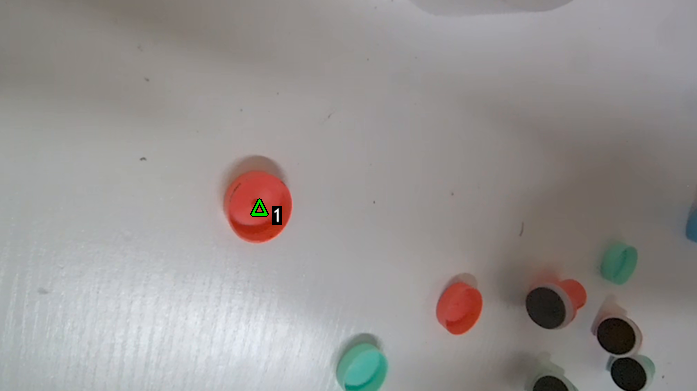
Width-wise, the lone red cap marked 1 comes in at 1.1 inches.
